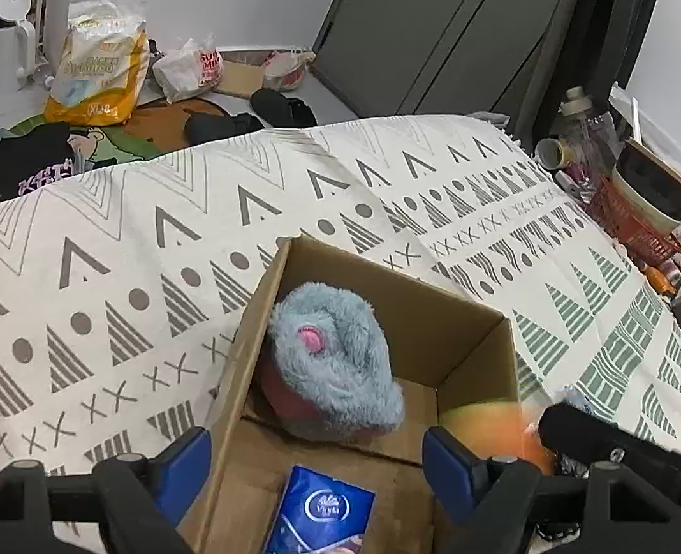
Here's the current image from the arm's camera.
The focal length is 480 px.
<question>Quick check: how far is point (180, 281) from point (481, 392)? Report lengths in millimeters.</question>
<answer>In the real scene, point (180, 281) and point (481, 392) are separated by 224 millimeters, point to point.</answer>
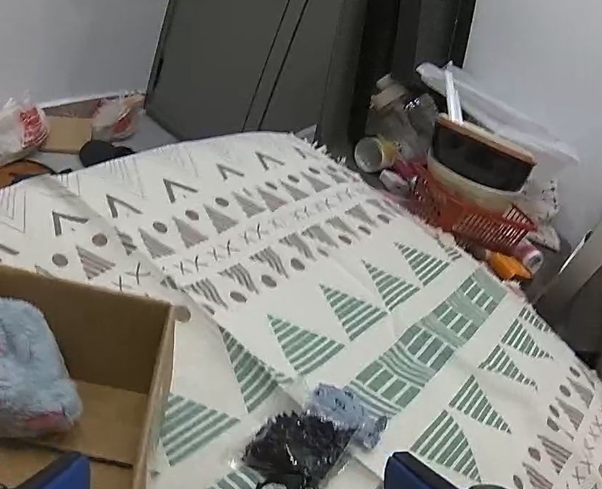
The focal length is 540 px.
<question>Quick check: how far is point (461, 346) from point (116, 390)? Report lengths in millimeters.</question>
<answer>In the real scene, point (461, 346) and point (116, 390) are separated by 370 millimeters, point to point.</answer>
